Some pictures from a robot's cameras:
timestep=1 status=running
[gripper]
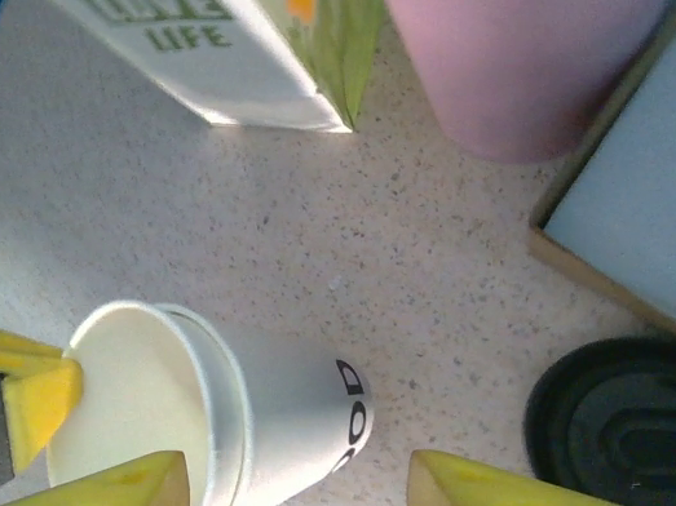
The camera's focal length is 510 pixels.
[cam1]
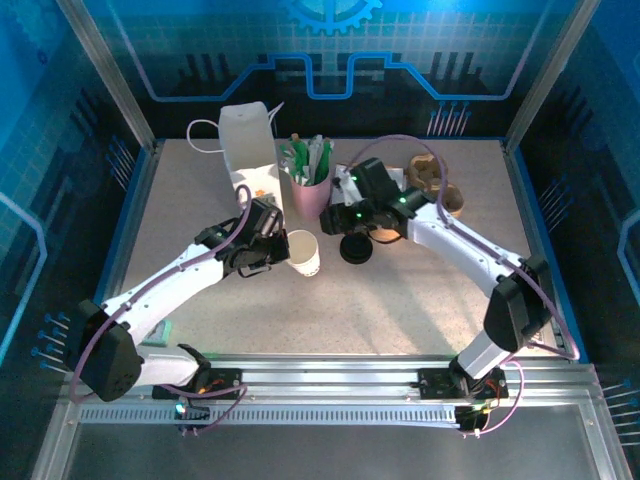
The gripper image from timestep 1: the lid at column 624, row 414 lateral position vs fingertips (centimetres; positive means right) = +13
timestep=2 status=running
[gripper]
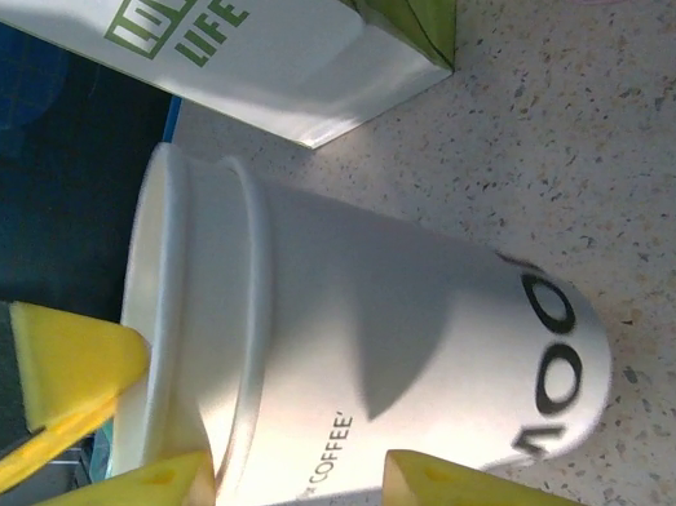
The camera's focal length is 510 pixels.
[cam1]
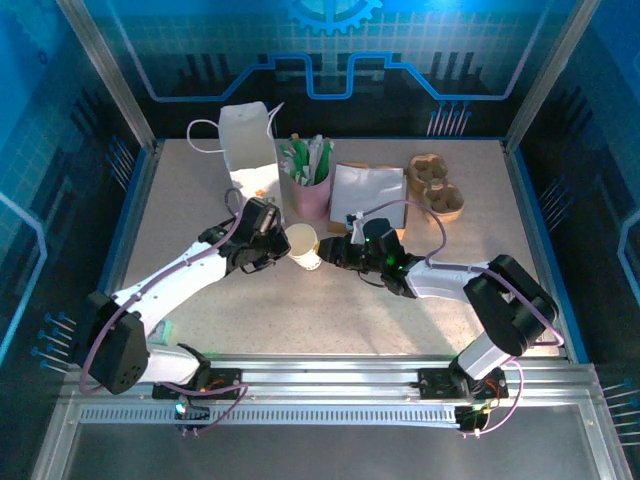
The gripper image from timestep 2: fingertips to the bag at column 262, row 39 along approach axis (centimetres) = 18
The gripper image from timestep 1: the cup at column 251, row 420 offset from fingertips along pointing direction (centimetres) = 5
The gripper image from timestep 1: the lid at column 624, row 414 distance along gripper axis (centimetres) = 9
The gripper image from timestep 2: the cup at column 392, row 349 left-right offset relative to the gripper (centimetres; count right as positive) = +2
